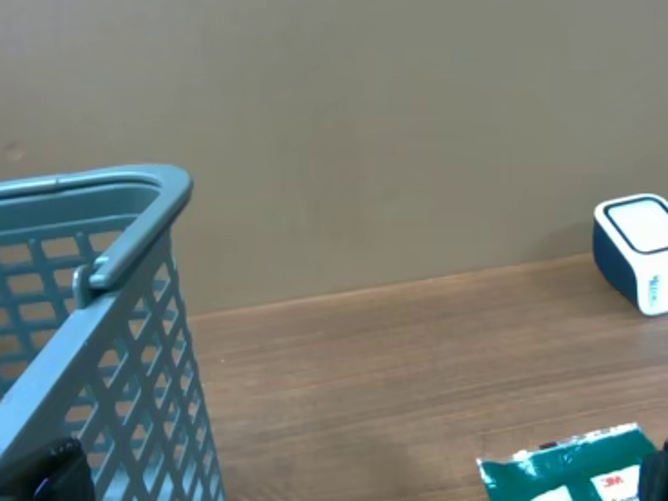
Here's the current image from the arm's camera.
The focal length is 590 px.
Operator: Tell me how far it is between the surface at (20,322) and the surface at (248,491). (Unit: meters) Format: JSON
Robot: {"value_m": 0.222}
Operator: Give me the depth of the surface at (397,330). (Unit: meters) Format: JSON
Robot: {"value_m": 0.661}
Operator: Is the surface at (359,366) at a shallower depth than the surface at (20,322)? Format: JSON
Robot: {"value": false}
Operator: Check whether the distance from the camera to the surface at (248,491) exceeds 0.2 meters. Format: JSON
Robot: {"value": true}
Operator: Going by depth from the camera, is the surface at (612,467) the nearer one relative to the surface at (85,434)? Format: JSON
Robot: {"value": false}
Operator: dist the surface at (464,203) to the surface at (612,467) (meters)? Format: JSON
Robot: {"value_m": 0.365}
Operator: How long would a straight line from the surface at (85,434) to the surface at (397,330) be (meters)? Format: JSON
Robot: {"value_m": 0.459}
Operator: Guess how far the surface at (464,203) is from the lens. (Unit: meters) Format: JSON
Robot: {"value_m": 0.708}
